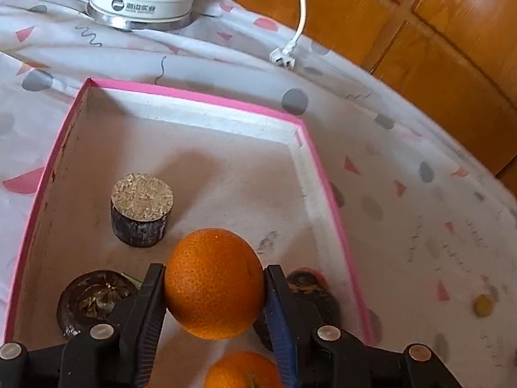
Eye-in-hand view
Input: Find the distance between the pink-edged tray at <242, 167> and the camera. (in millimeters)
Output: The pink-edged tray at <242, 167> sits about 240 millimeters away.
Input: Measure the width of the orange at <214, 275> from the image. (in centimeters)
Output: Just about 3.4 centimeters.
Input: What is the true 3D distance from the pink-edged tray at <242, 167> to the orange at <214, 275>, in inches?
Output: Looks like 5.9 inches.
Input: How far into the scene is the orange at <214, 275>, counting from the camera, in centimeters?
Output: It's roughly 9.7 centimeters from the lens.
